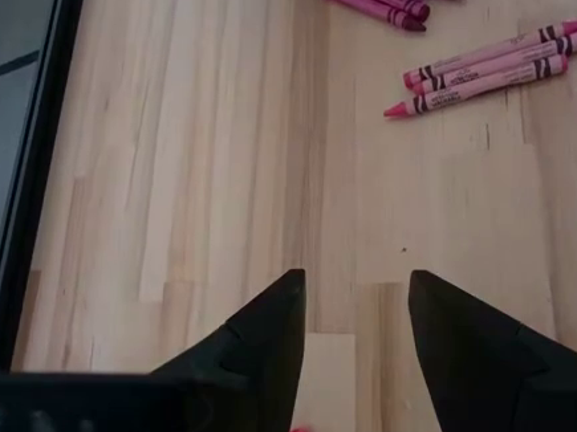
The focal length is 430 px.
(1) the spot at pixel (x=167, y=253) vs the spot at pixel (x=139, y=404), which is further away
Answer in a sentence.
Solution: It's the spot at pixel (x=167, y=253).
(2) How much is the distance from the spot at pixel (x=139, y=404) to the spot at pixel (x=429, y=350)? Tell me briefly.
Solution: Straight line: 7.1 cm.
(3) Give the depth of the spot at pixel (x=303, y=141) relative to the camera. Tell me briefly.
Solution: Close to 26.8 cm.
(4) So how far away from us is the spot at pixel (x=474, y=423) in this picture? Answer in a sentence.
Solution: I'd say 7.1 cm.
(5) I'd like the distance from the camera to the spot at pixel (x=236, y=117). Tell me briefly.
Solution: 30.1 cm or so.
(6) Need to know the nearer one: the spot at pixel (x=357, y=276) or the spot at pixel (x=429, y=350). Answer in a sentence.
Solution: It's the spot at pixel (x=429, y=350).
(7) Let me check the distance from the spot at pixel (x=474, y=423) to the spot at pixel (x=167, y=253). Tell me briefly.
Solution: Around 25.7 cm.
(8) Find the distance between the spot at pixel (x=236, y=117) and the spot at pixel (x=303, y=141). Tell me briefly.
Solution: About 6.0 cm, straight-line.
